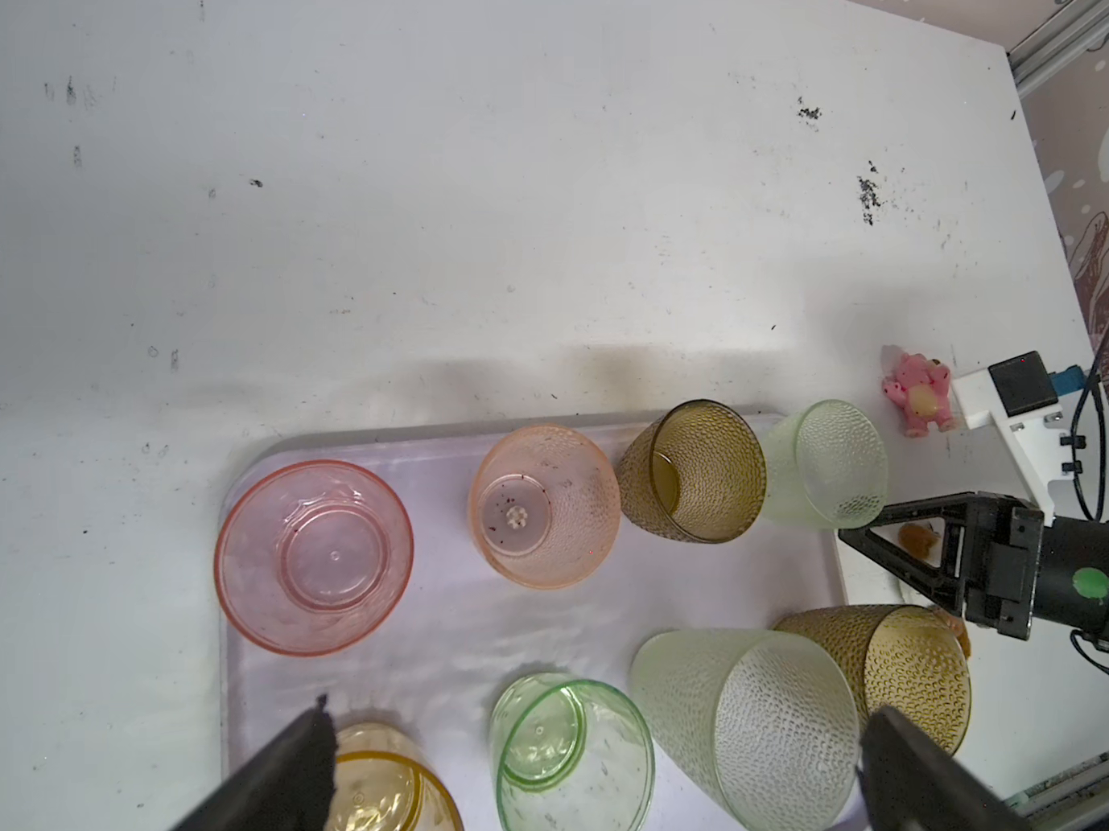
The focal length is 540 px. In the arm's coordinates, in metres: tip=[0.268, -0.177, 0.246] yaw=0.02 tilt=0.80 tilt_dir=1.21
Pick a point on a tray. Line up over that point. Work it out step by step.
Tray: pixel (467, 631)
Going straight down, the gripper lands at: (441, 631)
Gap right in the image ≈ 0.014 m
Gap up in the image ≈ 0.000 m
Image right, in the arm's axes = (cos(yaw), sin(yaw)) = (cos(0.02), sin(0.02)) = (1.000, 0.020)
Image up, in the arm's axes = (-sin(yaw), cos(yaw)) = (-0.020, 1.000)
Move = gap right × image right + gap up × image up = 0.014 × (1.000, 0.020) + 0.000 × (-0.020, 1.000) = (0.014, 0.000) m
Goal = tip + move = (0.268, -0.177) + (0.014, 0.000) = (0.282, -0.177) m
Distance to move = √(0.014² + 0.000²) = 0.014 m
Lined up to begin with (within 0.02 m)? 0.014 < 0.02, so yes
